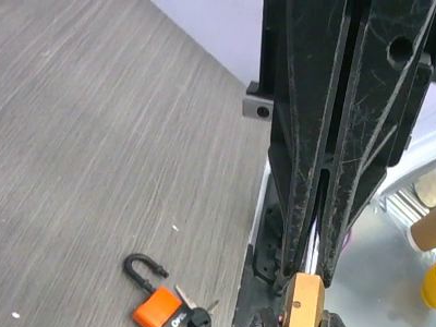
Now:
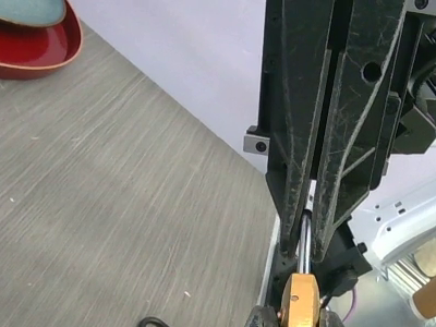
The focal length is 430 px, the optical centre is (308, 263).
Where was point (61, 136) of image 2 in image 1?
[27, 50]
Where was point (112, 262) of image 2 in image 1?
[93, 194]
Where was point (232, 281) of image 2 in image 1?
[223, 214]
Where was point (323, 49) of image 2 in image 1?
moved
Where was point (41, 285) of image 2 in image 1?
[17, 220]
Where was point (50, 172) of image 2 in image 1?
[18, 93]
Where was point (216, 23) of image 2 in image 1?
out of view
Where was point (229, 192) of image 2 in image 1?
[219, 115]
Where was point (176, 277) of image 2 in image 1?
[162, 210]
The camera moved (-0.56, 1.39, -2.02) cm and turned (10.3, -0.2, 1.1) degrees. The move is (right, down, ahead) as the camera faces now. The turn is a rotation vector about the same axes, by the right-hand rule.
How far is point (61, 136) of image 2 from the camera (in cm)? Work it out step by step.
Same point in image 1: (27, 50)
Lens distortion: small
With the camera's turn undone = (27, 50) rotated by (-10.3, 0.2, -1.1) degrees = (45, 145)
Parallax in x = 45 - 61 = -16 px
Pixels from centre = 45 - 308 = -263 px
Depth = (focal length * move right - pixels from centre * move ahead) / parallax = (430 * (-0.56) - (-263) * (-2.02)) / (-16) = (-240.8 - 531.26) / (-16) = -772.06 / (-16) = 48.3 cm
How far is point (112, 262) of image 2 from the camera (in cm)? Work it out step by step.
Same point in image 1: (93, 194)
Lens distortion: small
With the camera's turn undone = (93, 194) rotated by (-10.3, 0.2, -1.1) degrees = (97, 276)
Parallax in x = 97 - 112 = -15 px
Pixels from centre = 97 - 308 = -211 px
Depth = (focal length * move right - pixels from centre * move ahead) / parallax = (430 * (-0.56) - (-211) * (-2.02)) / (-15) = (-240.8 - 426.22) / (-15) = -667.02 / (-15) = 44.5 cm
